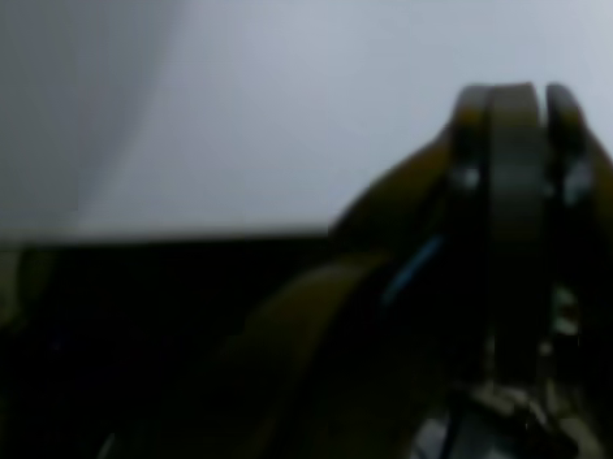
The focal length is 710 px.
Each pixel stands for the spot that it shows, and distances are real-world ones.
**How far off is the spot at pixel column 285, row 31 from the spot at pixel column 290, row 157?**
3.4 centimetres

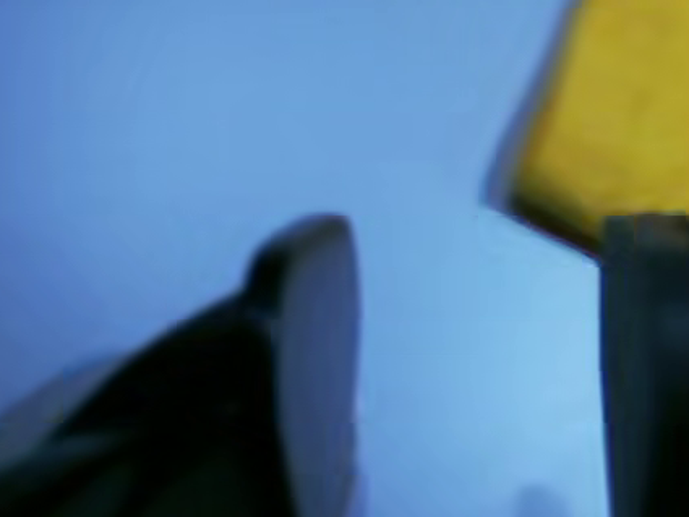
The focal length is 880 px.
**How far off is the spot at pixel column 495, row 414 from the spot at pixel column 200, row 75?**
9.8 centimetres

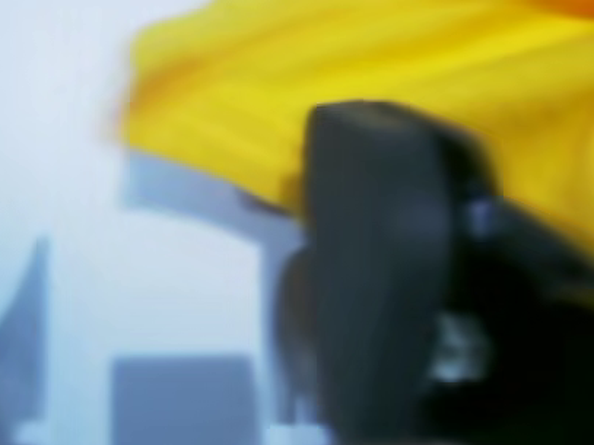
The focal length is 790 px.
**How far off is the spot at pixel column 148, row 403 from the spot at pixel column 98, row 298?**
2.8 centimetres

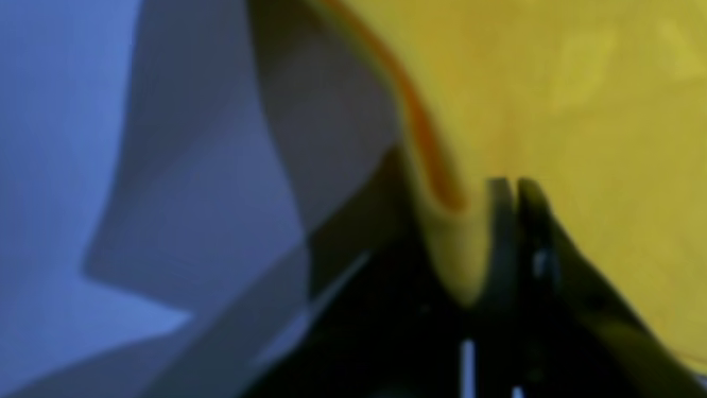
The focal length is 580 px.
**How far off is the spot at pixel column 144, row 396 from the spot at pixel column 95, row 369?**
0.8 centimetres

